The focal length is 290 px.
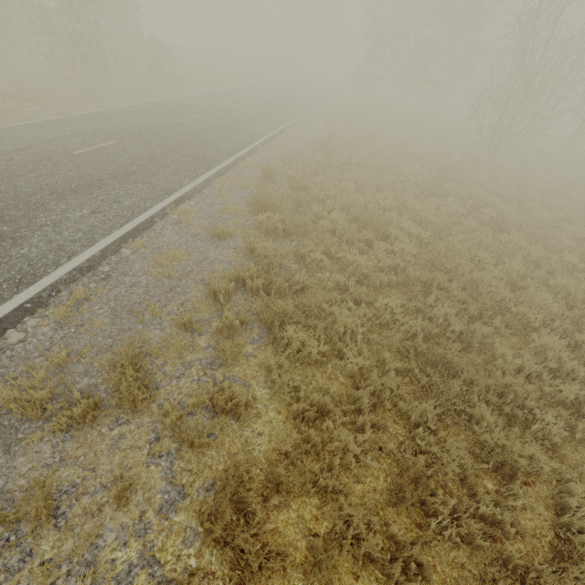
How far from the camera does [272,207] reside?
716 centimetres

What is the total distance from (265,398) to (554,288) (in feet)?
25.3

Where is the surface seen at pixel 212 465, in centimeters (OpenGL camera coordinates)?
(-89, -192, -325)

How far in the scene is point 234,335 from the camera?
4625 mm

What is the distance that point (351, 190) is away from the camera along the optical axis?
9.68 meters

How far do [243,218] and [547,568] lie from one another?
756 centimetres

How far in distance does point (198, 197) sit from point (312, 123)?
43.8 feet

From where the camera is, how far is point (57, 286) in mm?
4723

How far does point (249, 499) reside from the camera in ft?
9.55

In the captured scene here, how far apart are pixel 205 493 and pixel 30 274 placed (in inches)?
174

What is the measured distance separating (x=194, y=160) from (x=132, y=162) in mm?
1882

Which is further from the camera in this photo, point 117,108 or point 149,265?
point 117,108

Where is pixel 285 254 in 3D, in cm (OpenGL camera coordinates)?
(-15, 84, -647)

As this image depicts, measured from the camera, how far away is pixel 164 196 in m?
7.49

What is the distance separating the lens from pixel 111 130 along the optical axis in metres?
10.7

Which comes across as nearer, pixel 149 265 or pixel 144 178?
pixel 149 265

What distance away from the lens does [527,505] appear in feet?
11.5

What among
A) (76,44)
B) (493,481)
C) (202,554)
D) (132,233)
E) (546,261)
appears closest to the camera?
(202,554)

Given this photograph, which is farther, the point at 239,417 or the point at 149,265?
the point at 149,265

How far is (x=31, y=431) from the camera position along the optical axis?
3189mm

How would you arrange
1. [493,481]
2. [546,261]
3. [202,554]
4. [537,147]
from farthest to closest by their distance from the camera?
[537,147]
[546,261]
[493,481]
[202,554]
